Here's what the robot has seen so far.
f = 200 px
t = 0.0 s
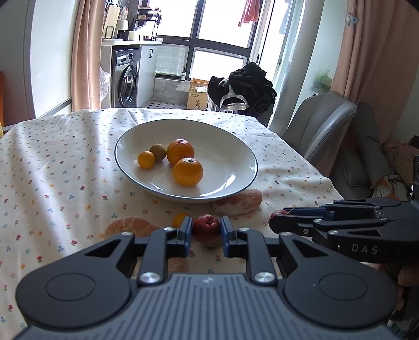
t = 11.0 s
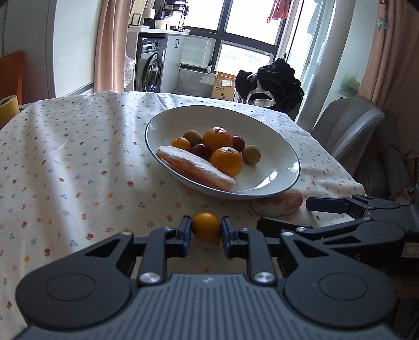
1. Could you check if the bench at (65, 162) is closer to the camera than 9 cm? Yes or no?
no
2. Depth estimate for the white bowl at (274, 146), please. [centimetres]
approx. 28.6 cm
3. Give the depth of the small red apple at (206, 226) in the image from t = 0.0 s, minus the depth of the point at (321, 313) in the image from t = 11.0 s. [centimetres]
9.4 cm
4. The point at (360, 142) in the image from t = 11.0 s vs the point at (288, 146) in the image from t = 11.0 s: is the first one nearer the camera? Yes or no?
no
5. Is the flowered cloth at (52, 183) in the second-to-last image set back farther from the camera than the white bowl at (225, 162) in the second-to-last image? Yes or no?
no
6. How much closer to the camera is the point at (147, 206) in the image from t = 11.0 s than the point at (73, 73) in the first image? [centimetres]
62.4 cm
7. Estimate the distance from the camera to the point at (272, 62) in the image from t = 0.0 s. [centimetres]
approx. 155.1 cm
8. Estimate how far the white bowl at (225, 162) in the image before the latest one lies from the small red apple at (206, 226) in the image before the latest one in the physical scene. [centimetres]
approx. 19.7 cm
